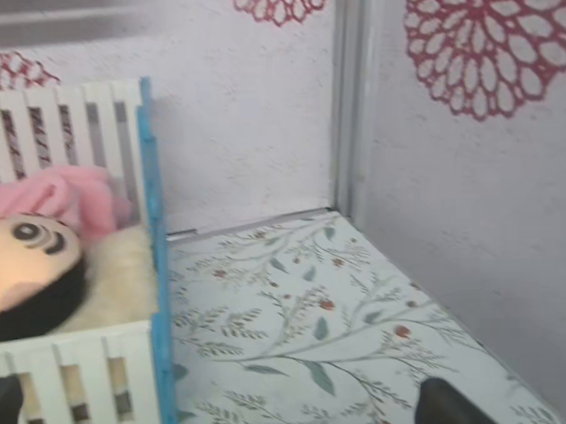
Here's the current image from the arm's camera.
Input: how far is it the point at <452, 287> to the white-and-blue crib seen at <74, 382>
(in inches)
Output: 16.4in
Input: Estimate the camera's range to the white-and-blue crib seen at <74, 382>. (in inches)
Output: 11.4in
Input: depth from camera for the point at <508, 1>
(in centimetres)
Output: 39.0cm
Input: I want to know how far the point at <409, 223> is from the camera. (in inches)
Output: 22.8in
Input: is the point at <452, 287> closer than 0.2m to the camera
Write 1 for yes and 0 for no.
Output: 0
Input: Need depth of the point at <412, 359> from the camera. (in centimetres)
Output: 41.6cm
